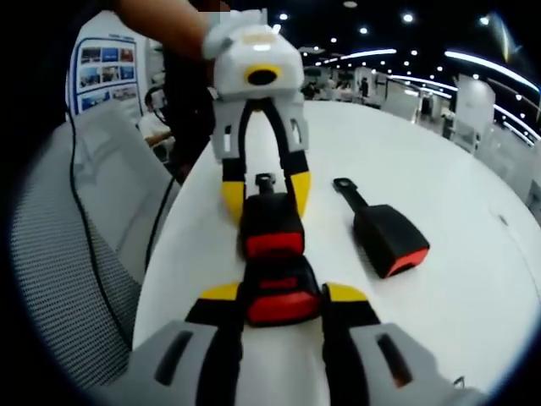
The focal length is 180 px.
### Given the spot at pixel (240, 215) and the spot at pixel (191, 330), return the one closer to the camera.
spot at pixel (191, 330)

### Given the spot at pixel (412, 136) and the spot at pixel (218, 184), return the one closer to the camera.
spot at pixel (218, 184)

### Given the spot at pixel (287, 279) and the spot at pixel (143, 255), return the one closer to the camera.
spot at pixel (287, 279)

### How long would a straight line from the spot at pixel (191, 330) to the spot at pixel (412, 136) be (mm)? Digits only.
773

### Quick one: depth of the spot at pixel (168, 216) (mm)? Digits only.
207

